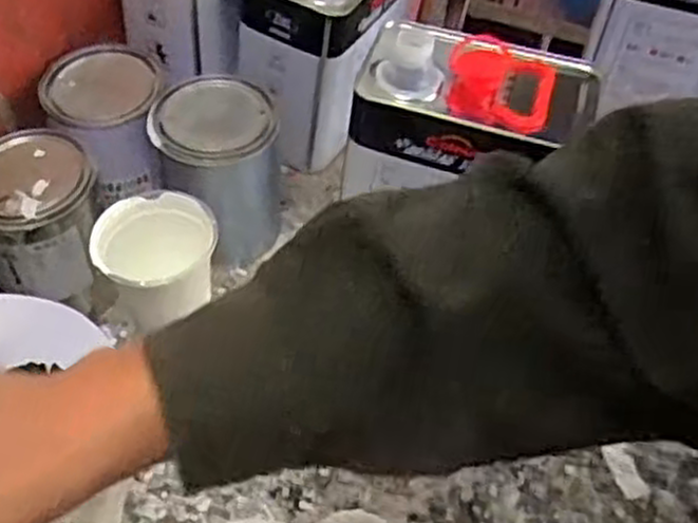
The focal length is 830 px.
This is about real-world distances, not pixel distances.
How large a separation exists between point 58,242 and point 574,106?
0.390m

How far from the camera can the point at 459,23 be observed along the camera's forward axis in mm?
1250

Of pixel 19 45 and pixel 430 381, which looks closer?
pixel 430 381

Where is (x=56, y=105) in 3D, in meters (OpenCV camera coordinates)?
(-0.241, -0.128, 0.655)

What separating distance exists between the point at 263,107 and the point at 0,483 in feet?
1.485

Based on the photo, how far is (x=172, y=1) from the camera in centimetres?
70.4

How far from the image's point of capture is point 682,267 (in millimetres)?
293

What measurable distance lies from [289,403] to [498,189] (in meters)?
0.111

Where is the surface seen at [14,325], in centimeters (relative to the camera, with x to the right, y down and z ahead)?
(-22.2, 4.4, 53.7)

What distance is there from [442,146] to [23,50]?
35.8 centimetres

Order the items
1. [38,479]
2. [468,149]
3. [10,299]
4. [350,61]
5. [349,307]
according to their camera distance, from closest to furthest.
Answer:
[38,479] → [349,307] → [10,299] → [468,149] → [350,61]

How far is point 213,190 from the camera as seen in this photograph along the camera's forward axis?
29.02 inches

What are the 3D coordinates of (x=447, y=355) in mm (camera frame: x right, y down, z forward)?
(34, 32, 310)

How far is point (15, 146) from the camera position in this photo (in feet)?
2.012

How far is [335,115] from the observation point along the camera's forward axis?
77.1cm

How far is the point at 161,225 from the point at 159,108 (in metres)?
0.128

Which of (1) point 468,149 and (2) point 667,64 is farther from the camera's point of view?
(2) point 667,64

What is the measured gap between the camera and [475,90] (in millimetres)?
604

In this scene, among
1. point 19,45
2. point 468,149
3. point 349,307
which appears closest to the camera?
point 349,307

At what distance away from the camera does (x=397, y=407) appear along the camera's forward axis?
313mm

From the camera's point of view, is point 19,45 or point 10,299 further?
point 19,45

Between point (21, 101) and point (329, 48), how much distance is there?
27.0 centimetres

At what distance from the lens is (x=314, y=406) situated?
303 mm
